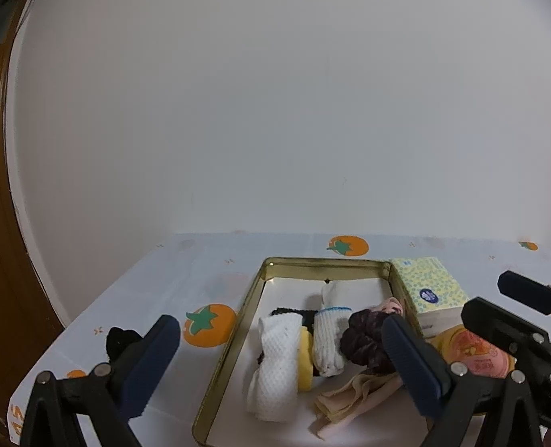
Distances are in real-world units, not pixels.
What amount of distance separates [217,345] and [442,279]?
29.6cm

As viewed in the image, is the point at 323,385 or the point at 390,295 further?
the point at 390,295

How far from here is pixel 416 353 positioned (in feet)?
0.230

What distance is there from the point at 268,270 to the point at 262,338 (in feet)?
0.521

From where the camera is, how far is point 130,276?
1.332 ft

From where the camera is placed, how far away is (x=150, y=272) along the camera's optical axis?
16.45 inches

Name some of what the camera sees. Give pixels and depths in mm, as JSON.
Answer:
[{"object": "tablecloth", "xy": [211, 322], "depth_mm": 295}, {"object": "gold metal tray", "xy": [227, 358], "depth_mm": 202}, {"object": "beige folded cloth", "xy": [351, 400], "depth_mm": 149}, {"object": "dark maroon scrunchie", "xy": [363, 338], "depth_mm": 183}, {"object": "pink label", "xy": [476, 350], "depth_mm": 151}, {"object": "white waffle cloth", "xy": [277, 368], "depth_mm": 174}]

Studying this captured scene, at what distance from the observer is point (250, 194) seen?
0.541 meters

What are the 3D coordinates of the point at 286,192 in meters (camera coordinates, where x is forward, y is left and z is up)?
(0.528, -0.024, 0.066)

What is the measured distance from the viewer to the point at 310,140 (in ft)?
1.570

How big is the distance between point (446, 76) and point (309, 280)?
51.6cm

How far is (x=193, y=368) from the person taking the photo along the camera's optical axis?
224mm

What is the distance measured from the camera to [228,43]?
0.413 metres

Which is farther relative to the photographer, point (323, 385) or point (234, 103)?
point (234, 103)

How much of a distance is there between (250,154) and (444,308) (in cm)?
44.4

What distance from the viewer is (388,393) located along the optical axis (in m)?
0.150

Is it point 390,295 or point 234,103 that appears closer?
point 390,295

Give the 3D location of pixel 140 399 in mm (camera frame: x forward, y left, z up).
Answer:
(58, 46, -58)
